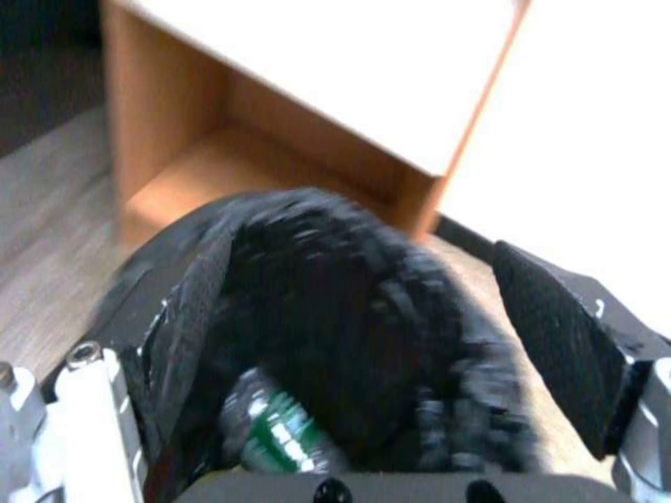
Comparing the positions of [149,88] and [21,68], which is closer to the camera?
[149,88]

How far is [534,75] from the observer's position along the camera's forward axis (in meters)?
0.65

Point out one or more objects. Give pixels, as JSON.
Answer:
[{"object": "green-labelled bottle", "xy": [279, 436]}]

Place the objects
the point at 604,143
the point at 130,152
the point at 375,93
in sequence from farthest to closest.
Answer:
the point at 604,143
the point at 130,152
the point at 375,93

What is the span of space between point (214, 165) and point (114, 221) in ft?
0.55

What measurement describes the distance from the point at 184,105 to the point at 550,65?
651 mm

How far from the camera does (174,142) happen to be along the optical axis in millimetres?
542

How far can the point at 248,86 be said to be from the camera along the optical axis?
2.239ft

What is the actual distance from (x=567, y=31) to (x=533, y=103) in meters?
0.10

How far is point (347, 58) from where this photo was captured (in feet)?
1.05

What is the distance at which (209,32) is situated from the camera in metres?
0.34

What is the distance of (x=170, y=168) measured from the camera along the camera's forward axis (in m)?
0.55

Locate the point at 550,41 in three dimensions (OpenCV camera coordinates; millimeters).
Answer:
(394, -284, 617)

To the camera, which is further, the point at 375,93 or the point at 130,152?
the point at 130,152

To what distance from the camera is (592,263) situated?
776 mm

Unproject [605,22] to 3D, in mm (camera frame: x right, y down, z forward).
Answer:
(471, -295, 587)

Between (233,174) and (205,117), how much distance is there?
4.00 inches

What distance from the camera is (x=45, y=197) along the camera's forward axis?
519 mm
